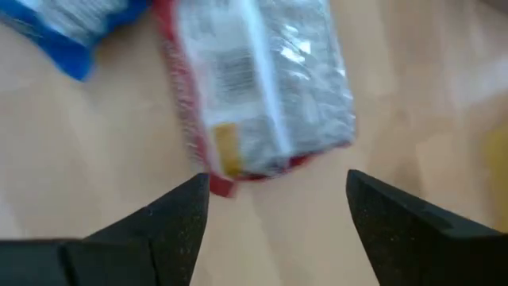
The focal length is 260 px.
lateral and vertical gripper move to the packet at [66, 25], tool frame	left: 108 millimetres, up: 67 millimetres
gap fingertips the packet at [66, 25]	137 millimetres
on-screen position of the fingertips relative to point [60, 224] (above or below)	above
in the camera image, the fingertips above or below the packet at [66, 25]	below
